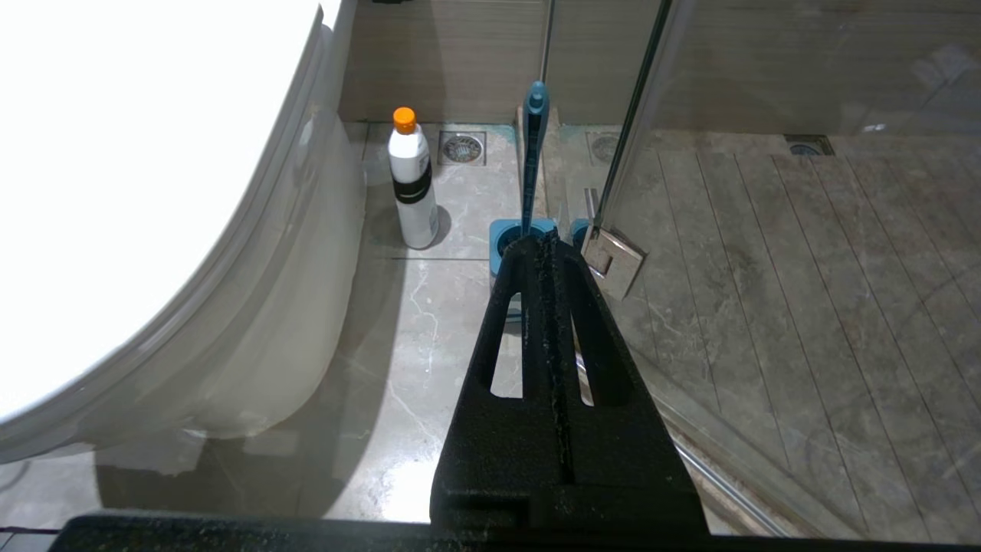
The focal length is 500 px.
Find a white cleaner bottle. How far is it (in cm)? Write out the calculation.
Location: (410, 163)
Edge pixels: (393, 180), (431, 175)
Span in pixels = sqrt((431 - 393)^2 + (180 - 175)^2) = 38 px
True span: about 5.6 cm
Distance = focal length * true span / span in pixels = 500 * 5.6 / 38 = 73.7 cm
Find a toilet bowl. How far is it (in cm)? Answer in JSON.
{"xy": [175, 290], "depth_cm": 33.5}
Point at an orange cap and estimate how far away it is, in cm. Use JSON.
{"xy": [403, 116], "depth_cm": 66.6}
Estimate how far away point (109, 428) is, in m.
0.36
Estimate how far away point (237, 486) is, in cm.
66.4
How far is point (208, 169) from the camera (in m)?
0.40
